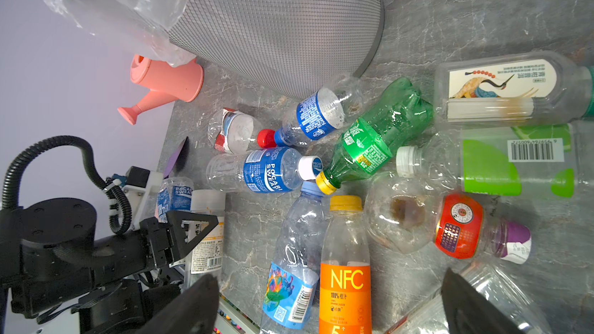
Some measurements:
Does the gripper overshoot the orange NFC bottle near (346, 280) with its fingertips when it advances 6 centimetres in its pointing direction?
no
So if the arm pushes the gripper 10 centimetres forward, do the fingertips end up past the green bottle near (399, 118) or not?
no
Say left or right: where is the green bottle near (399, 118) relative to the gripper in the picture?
right
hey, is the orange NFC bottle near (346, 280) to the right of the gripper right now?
yes
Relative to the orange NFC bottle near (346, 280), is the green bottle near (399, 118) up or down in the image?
up
